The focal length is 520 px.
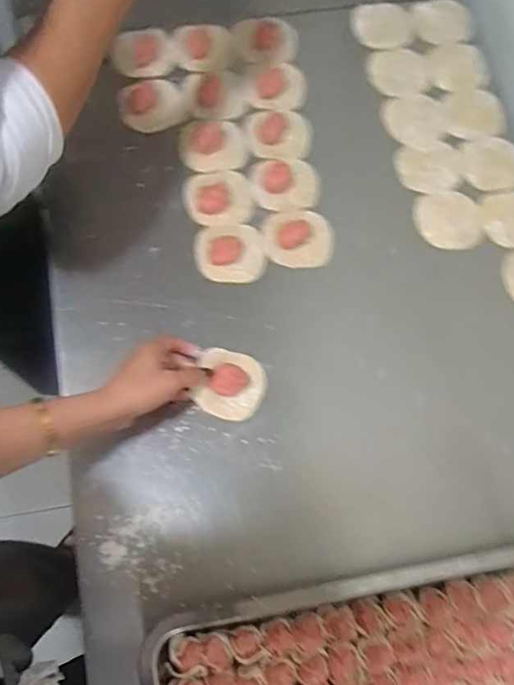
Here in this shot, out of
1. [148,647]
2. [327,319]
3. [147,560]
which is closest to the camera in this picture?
[148,647]

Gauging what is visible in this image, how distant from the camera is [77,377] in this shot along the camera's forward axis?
21.89 inches

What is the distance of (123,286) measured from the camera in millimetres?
609

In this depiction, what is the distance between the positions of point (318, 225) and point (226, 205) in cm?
11.3

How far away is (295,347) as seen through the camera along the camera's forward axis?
0.594 m

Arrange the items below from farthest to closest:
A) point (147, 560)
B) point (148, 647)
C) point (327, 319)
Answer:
point (327, 319) > point (147, 560) > point (148, 647)

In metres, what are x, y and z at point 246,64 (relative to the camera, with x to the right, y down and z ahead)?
(-0.015, -0.355, 0.725)

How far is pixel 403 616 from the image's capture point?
1.526ft

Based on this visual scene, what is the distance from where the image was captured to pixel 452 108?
72.9cm

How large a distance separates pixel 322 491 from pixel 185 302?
26.0cm

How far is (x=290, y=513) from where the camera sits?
53.3 cm

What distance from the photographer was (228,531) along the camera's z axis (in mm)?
513

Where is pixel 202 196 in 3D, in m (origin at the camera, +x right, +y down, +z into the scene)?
(-0.067, -0.172, 0.654)

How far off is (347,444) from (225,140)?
404mm

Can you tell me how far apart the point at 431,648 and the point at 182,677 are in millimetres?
225

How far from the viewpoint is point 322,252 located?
2.089ft

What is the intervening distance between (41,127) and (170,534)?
38.0 cm

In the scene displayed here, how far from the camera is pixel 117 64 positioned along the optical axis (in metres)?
0.711

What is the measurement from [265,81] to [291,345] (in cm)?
35.3

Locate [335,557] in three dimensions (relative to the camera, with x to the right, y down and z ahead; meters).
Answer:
(0.080, 0.220, 0.519)

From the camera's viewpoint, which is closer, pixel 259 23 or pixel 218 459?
pixel 218 459

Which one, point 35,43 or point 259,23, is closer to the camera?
point 35,43
